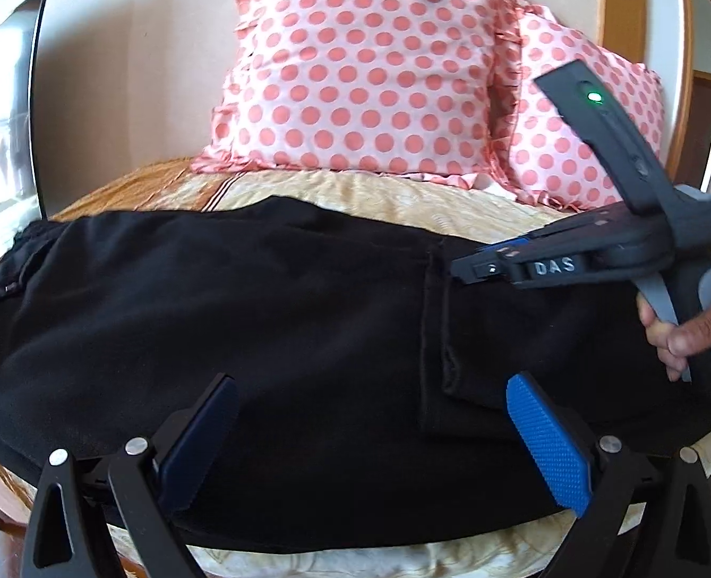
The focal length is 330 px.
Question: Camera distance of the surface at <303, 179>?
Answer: 0.419 metres.

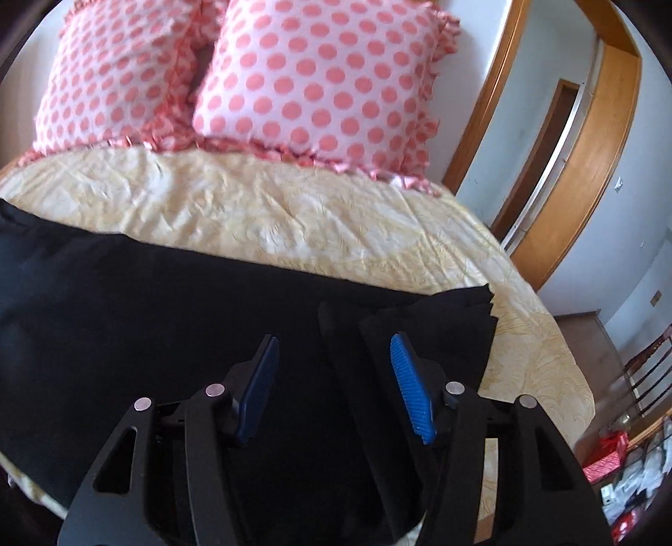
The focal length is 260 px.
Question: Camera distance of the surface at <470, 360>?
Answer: 0.160 metres.

